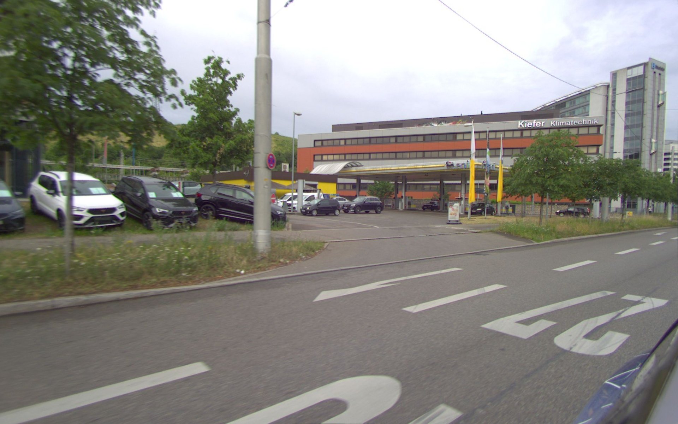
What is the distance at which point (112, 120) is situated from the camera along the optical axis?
7086mm

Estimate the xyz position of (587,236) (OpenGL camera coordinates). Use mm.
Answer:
(14464, -1594, -20043)

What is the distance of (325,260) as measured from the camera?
9442 millimetres

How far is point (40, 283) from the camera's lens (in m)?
5.53

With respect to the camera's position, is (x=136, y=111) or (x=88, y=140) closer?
(x=136, y=111)

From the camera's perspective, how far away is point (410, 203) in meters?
49.4

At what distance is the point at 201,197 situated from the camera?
1576 cm

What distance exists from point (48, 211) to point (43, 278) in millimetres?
8169

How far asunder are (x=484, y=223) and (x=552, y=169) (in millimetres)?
6418

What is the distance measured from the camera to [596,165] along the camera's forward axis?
25215 millimetres

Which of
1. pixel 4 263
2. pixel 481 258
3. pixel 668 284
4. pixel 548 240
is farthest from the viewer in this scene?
pixel 548 240

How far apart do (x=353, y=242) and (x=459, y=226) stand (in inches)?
438

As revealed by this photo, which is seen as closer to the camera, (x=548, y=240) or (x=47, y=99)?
(x=47, y=99)

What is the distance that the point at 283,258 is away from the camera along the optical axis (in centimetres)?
910

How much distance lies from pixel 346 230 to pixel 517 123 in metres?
77.8

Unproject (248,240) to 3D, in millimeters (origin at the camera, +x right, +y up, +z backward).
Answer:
(-2247, -818, -9192)

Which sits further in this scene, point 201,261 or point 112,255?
point 201,261

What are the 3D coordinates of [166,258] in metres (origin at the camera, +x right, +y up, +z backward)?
(-3.54, -1.02, -7.37)

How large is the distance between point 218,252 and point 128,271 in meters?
2.16

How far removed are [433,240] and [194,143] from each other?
11387mm

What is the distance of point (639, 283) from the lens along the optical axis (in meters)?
7.40

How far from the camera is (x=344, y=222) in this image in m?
22.2

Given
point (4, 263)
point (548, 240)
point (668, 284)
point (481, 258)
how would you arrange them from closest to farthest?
point (4, 263), point (668, 284), point (481, 258), point (548, 240)
